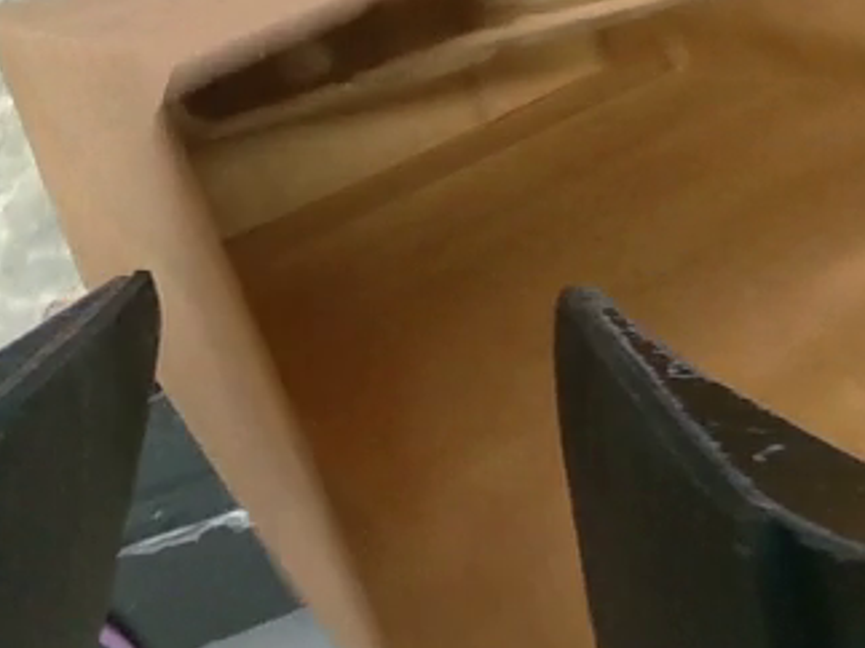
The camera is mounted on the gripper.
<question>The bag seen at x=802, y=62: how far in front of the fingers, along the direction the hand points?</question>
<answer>17.3 cm more.</answer>
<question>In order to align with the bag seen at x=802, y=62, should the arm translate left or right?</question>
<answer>right</answer>
